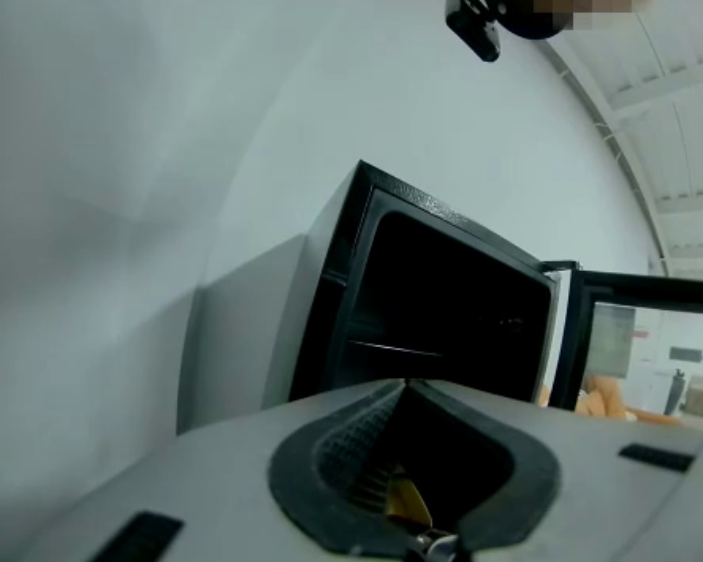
**what's the real distance pixel 572,195 to pixel 611,198
I need it in millimeters. Tell me briefly.**
Roughly 895 mm in a straight line.

**Which is nearest the camera out of pixel 445,100 and pixel 573,224? Tell me briefly.**
Pixel 445,100, it seems.

**Can you tell how far pixel 611,198 is from the camera, in millimeters? Tell me briefly.**
About 1113 mm.

**Which one is less deep in the scene, pixel 553,91 or pixel 499,84? Tell me briefly.**
That would be pixel 499,84.

